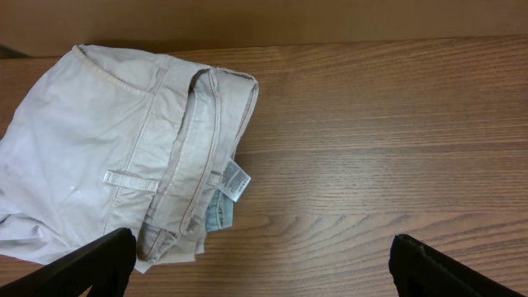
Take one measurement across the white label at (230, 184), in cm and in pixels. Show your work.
True span: about 3.6 cm
Edges: (224, 194), (240, 169)
Span in the image = sqrt((240 - 224)^2 + (194 - 169)^2) = 30 px
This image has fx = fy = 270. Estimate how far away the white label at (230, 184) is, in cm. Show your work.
Depth = focal length * true span / span in the image = 270 * 3.6 / 30 = 32.4 cm
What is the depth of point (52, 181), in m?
0.274
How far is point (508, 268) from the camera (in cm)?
33.4
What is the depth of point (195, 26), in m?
0.355
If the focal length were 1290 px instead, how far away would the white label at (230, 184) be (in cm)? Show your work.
Depth = focal length * true span / span in the image = 1290 * 3.6 / 30 = 154.8 cm
